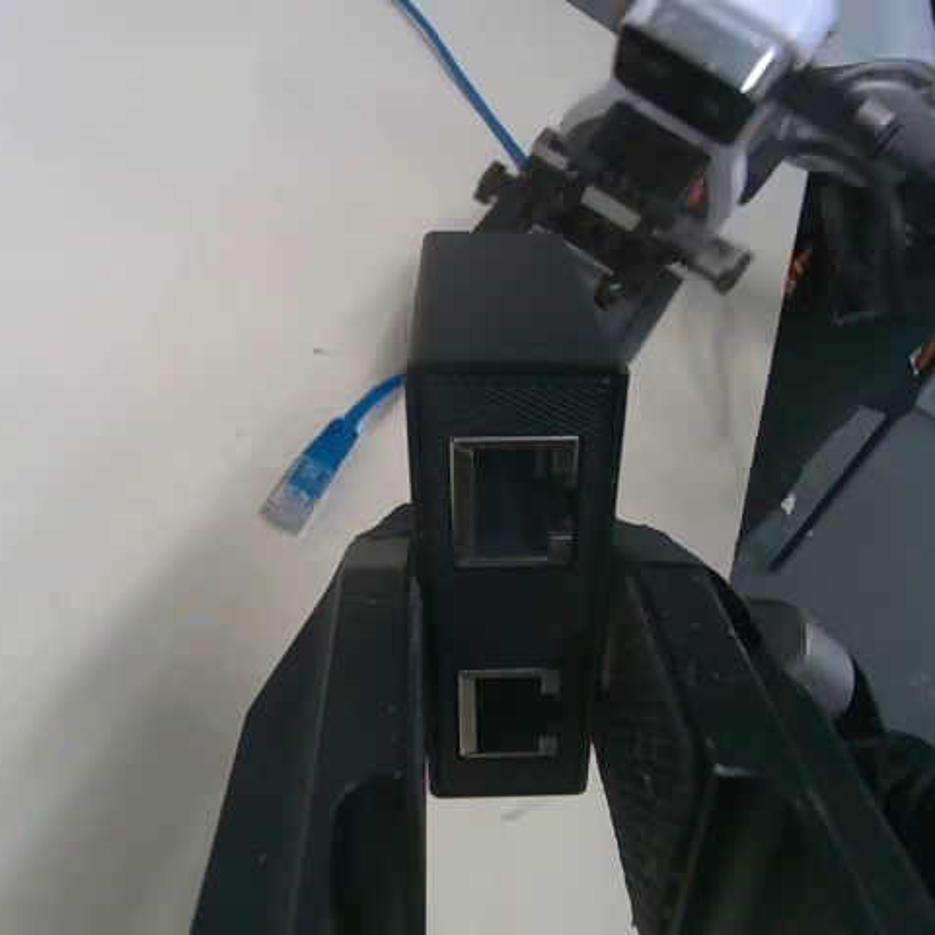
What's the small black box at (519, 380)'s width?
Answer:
About 0.019 m
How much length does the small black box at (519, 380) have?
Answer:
About 0.071 m
